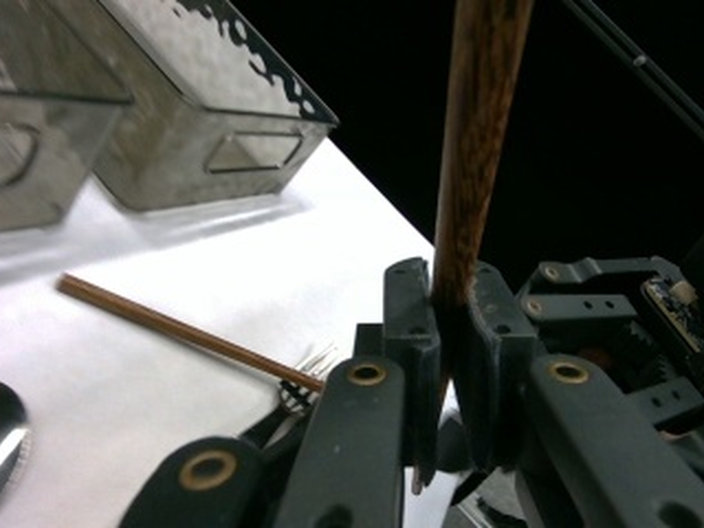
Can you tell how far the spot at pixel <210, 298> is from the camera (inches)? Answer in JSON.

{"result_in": 10.6}

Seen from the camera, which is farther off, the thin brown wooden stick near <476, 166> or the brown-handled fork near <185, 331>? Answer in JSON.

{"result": "brown-handled fork"}

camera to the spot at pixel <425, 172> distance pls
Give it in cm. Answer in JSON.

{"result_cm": 115.3}

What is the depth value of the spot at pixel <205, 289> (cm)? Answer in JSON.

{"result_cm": 27.1}

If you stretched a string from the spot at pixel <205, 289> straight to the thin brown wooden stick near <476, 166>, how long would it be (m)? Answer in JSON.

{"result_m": 0.228}

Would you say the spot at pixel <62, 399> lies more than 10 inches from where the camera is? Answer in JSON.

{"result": false}

